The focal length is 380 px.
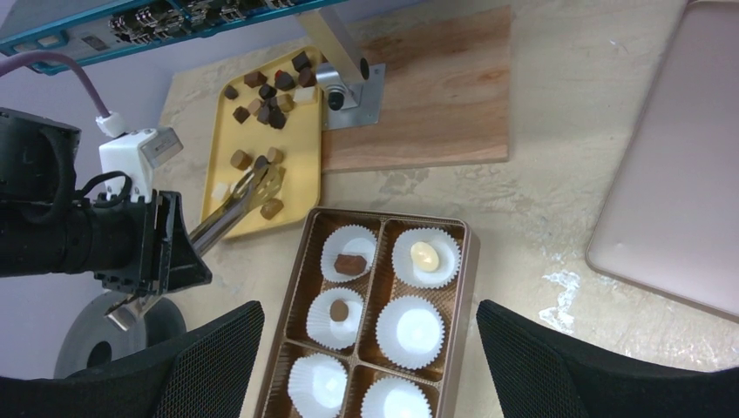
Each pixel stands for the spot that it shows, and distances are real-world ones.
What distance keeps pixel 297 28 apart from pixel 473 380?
615 mm

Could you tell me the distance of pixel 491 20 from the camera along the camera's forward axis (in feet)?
1.630

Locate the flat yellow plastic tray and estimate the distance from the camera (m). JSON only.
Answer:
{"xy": [301, 175], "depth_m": 0.542}

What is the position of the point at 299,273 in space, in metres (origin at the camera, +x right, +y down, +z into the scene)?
(-0.092, 0.072, 0.451)

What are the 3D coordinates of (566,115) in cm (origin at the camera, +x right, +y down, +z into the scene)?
(21.5, -11.1, 42.4)

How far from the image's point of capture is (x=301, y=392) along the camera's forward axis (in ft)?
1.420

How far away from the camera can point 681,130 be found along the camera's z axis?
0.364 metres

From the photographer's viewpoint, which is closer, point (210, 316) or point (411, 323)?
point (411, 323)

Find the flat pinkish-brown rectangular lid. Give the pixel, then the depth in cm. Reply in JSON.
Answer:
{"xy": [679, 157], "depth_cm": 35.8}

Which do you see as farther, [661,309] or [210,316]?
[210,316]

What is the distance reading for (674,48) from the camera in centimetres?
39.2

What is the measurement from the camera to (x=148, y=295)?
362 mm

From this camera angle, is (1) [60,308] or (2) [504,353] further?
(1) [60,308]

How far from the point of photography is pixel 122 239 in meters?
0.331

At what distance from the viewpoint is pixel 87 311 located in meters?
0.577

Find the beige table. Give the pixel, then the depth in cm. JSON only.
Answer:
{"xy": [539, 217], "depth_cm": 40.3}

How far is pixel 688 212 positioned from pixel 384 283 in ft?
0.982

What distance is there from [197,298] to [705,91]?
0.683 metres

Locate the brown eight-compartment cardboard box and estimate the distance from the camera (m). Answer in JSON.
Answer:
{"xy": [383, 217], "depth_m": 0.428}

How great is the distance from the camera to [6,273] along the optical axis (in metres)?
0.265

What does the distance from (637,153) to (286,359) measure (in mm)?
435
